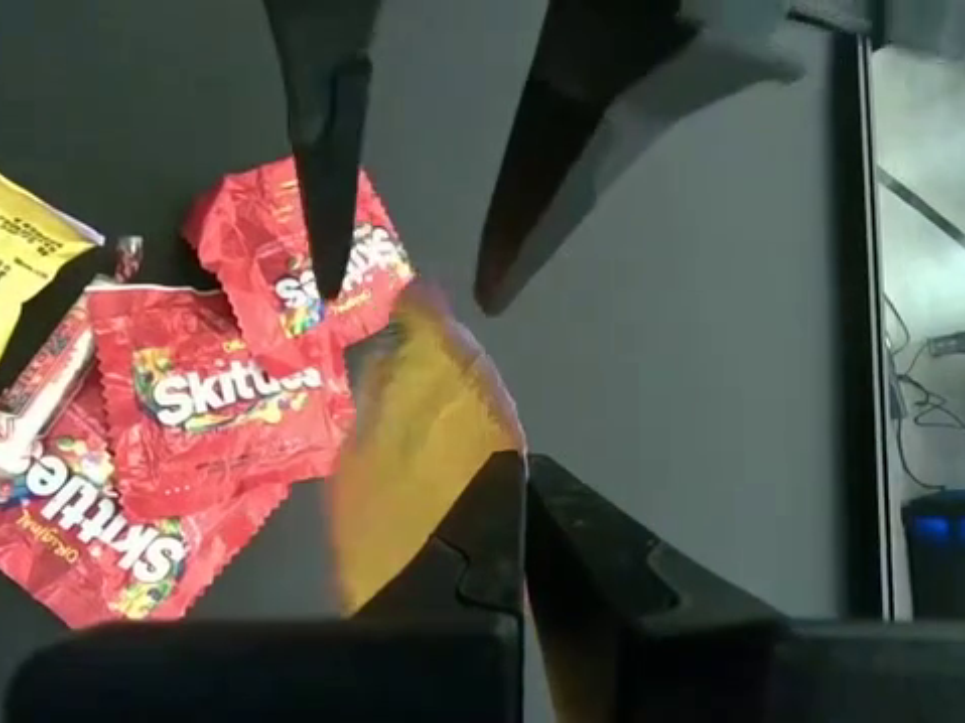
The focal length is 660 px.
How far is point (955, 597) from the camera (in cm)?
199.2
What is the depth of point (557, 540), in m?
0.075
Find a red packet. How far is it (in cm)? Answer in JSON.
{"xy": [222, 429], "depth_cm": 20.9}
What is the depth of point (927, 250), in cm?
259.7
